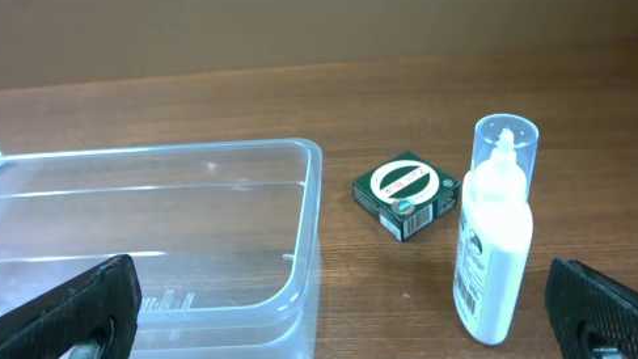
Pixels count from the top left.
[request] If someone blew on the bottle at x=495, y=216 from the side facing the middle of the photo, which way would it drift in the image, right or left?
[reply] Right
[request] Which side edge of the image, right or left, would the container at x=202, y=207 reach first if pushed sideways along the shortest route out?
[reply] Left
